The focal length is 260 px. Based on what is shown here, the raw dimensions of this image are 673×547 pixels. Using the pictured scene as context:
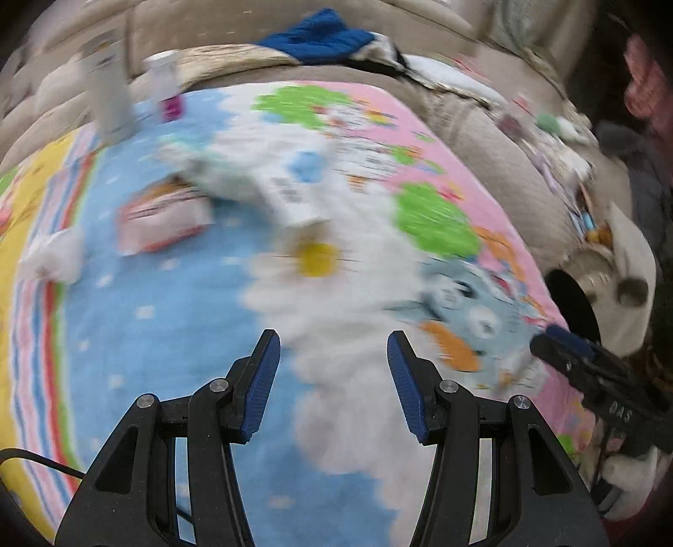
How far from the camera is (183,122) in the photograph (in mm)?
248

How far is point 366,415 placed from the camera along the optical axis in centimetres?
13.4

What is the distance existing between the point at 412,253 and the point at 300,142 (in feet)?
0.54

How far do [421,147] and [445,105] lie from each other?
0.96 meters

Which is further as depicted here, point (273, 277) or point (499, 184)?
point (499, 184)

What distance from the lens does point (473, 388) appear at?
15.0 centimetres

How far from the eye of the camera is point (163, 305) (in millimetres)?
144

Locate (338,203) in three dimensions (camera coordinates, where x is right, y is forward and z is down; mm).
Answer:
(5, 218, -62)

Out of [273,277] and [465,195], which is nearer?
[273,277]

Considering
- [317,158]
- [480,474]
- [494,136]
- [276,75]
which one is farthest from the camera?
[494,136]

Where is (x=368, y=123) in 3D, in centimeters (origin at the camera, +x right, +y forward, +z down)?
(4.9, 30.8, -20.6)

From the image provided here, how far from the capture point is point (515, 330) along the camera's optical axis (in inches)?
6.75

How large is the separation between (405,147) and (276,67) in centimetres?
79.1

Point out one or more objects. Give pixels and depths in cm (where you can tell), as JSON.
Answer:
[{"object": "pink-and-white packet", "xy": [164, 219], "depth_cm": 14.8}, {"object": "pink-and-blue cartoon-print blanket", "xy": [177, 328], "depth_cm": 13.9}, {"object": "crumpled white tissue", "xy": [55, 257]}, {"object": "white printed carton", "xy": [290, 198], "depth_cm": 17.4}]

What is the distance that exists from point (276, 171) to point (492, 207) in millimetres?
257

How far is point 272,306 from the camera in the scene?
162mm

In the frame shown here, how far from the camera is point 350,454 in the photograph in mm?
119

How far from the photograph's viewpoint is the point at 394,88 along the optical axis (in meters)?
0.86
